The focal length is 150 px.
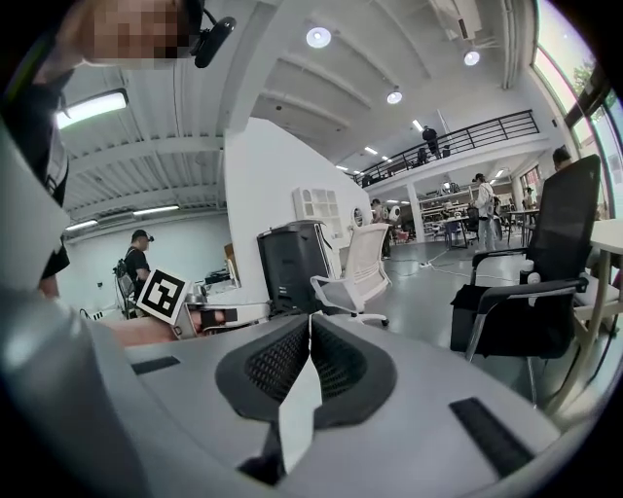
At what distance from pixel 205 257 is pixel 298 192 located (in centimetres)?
322.4

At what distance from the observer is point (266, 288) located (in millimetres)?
1519

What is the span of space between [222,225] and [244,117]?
11.574 ft

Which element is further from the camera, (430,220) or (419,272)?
(430,220)

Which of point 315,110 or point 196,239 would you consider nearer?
point 196,239

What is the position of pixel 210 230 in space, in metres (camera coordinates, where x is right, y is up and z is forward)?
(-2.995, 0.445, 3.834)

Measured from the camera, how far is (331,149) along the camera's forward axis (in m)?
6.482

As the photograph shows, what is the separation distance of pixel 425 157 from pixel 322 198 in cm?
456.6

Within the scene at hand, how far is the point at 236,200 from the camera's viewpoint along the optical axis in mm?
1442

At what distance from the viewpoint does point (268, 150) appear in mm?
2528

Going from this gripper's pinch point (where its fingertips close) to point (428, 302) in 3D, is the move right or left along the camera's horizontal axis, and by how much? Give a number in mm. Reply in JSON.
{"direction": "right", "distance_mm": 1252}

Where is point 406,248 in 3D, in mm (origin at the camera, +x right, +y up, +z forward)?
(3143, -114, 4470)

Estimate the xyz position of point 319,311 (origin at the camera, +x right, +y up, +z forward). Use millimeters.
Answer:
(66, -615, 1290)

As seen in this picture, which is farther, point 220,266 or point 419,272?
point 220,266

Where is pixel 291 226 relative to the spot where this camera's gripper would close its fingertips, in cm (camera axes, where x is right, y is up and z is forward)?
(-17.8, 22.0, 117.0)

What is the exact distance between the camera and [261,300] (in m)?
1.463

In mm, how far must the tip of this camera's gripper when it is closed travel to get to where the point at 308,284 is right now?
1208

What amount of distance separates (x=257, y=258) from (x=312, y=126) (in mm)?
6715

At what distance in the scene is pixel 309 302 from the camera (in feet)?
4.156

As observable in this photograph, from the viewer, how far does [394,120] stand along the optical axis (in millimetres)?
4424

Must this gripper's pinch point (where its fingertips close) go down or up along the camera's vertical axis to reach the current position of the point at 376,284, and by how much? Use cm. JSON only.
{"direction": "down", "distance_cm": 23.4}

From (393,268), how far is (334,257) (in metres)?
1.813

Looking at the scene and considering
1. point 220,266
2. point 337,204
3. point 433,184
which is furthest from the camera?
point 433,184

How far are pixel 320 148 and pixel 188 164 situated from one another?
6.261 metres

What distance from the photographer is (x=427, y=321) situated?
100.4 centimetres

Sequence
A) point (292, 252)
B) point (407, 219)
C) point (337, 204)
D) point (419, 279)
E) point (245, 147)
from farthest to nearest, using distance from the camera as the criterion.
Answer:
1. point (407, 219)
2. point (337, 204)
3. point (419, 279)
4. point (245, 147)
5. point (292, 252)

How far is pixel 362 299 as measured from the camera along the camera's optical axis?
0.859 m
